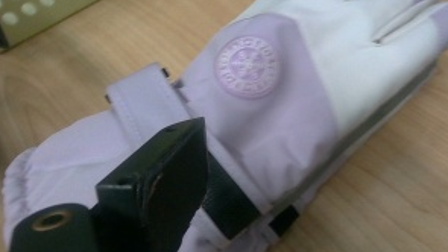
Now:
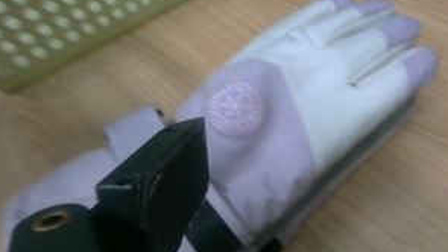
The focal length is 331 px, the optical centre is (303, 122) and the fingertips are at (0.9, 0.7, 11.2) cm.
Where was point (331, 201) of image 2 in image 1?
[347, 167]
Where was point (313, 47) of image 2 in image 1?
[333, 0]
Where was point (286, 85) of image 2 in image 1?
[303, 42]
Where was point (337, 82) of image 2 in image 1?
[360, 39]
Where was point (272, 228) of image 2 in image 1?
[291, 195]
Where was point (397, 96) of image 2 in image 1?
[425, 54]
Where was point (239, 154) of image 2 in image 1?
[253, 116]
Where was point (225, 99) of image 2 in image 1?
[236, 56]
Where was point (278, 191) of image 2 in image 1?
[297, 157]
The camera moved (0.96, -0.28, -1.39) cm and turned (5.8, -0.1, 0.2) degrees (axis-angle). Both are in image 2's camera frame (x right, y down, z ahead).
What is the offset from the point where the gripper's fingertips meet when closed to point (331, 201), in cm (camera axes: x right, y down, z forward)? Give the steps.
In image 1: (347, 167)
Lens distortion: small
Corrected for the turn = (347, 167) rotated by (-5.8, 0.1, -0.2) degrees = (349, 202)
Disparity in x = 349 - 331 = 18 px
Pixels from centre = 349 - 303 = 46 px
Depth = (focal length * move right - pixels from centre * move ahead) / disparity = (331 * 0.96 - 46 * (-1.39)) / 18 = (317.76 - (-63.94)) / 18 = 381.7 / 18 = 21.2 cm
Right of the camera = (x - centre x) * depth / focal length = (331 - 303) * 21.2 / 331 = 1.8 cm
Down from the camera = (y - centre y) * depth / focal length = (201 - 122) * 21.2 / 331 = 5.1 cm
From the fingertips = (right, down, depth) - fingertips = (1.8, 5.1, 21.2) - (0.9, 0.7, 11.2) = (0.9, 4.4, 10.0) cm
Would the fingertips close on that exact spot? no
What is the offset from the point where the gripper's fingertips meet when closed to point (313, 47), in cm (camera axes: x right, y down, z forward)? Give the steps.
In image 1: (333, 0)
Lens distortion: small
Corrected for the turn = (333, 0) rotated by (-5.8, 0.1, -0.2) degrees = (332, 37)
Disparity in x = 332 - 313 = 19 px
Pixels from centre = 332 - 303 = 29 px
Depth = (focal length * move right - pixels from centre * move ahead) / disparity = (331 * 0.96 - 29 * (-1.39)) / 19 = (317.76 - (-40.31)) / 19 = 358.07 / 19 = 18.8 cm
Right of the camera = (x - centre x) * depth / focal length = (313 - 303) * 18.8 / 331 = 0.6 cm
Down from the camera = (y - centre y) * depth / focal length = (47 - 122) * 18.8 / 331 = -4.3 cm
From the fingertips = (right, down, depth) - fingertips = (0.6, -4.3, 18.8) - (0.9, 0.7, 11.2) = (-0.3, -5.0, 7.6) cm
Would the fingertips close on that exact spot? no
